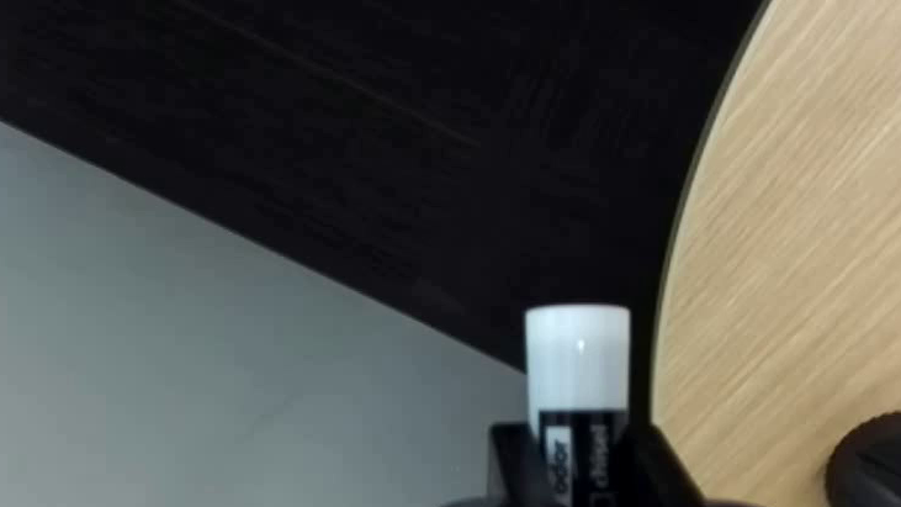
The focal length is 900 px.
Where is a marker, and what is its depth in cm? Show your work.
Position in the image: (579, 333)
Endpoints: (530, 424), (624, 424)
Span in pixels = 624 - 530 = 94 px
Actual span ≈ 1.6 cm
Depth = focal length * actual span / span in pixels = 900 * 1.6 / 94 = 15.3 cm
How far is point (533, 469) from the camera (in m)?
0.147
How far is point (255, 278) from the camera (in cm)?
102.8
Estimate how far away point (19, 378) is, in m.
0.650
